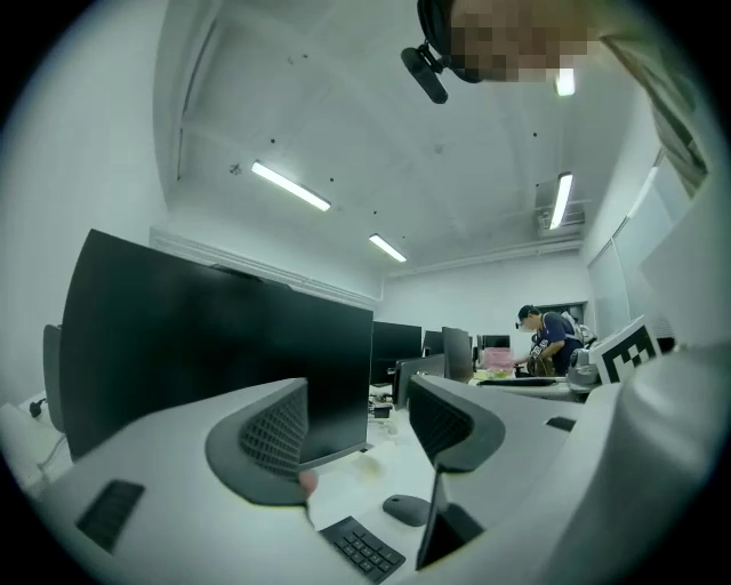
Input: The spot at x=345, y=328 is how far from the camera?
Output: 1.1 feet.
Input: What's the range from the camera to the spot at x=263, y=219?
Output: 9.7 feet.
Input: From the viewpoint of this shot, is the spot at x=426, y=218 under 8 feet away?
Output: No.
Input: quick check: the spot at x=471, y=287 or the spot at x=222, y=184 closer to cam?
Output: The spot at x=222, y=184.
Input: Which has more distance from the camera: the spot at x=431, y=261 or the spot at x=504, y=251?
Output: The spot at x=431, y=261.
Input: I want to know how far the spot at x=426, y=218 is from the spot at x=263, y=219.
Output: 10.9 feet.
